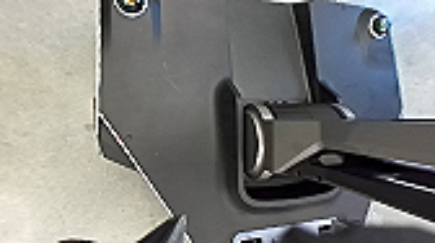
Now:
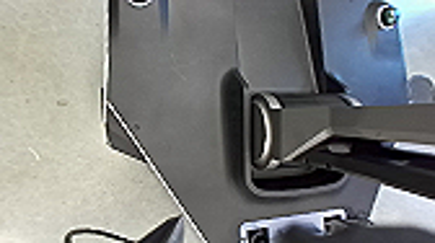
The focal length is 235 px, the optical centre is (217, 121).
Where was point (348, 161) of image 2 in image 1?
[339, 175]
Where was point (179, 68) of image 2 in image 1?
[172, 78]
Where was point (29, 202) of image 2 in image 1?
[21, 212]
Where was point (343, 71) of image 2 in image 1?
[335, 79]
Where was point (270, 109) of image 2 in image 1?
[262, 120]
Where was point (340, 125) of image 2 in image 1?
[331, 139]
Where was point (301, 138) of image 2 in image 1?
[293, 150]
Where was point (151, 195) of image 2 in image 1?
[143, 204]
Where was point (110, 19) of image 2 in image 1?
[102, 30]
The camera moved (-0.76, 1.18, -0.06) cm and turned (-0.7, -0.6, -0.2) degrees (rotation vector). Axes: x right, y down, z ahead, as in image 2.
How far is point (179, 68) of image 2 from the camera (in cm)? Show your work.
In image 1: (172, 78)
Lens distortion: small
Without the rotation = (172, 78) rotated by (0.7, 0.6, 0.2) degrees = (175, 75)
Shift in y = 75 - 68 = 7 px, too small to triangulate
Estimated depth ≈ 40.8 cm
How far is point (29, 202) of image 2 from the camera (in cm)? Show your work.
In image 1: (21, 212)
Lens distortion: small
Without the rotation = (21, 212) rotated by (0.7, 0.6, 0.2) degrees = (26, 207)
Shift in y = 207 - 202 = 5 px, too small to triangulate
Estimated depth ≈ 61.3 cm
